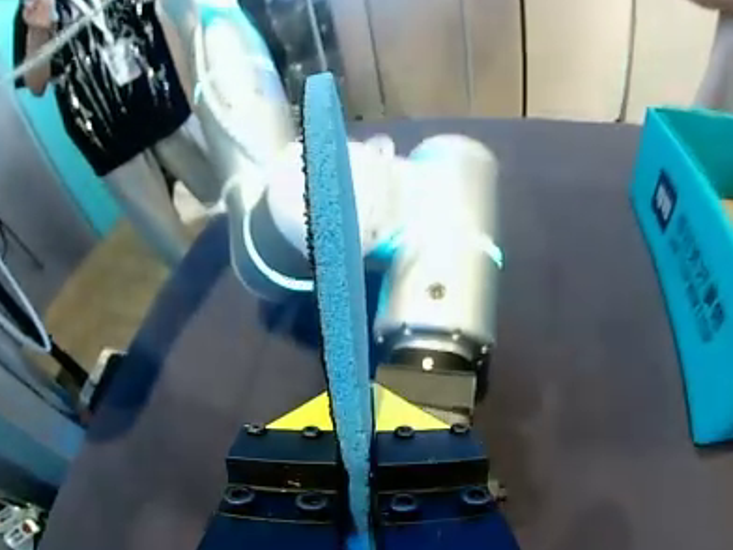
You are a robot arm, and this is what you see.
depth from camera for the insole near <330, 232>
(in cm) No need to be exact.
Around 8 centimetres
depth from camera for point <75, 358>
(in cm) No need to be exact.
Around 147 centimetres
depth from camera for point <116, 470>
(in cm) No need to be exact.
Around 33 centimetres
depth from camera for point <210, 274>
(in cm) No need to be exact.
Around 51 centimetres
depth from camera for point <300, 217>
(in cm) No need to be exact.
Around 27 centimetres
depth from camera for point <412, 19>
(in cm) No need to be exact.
Around 152 centimetres
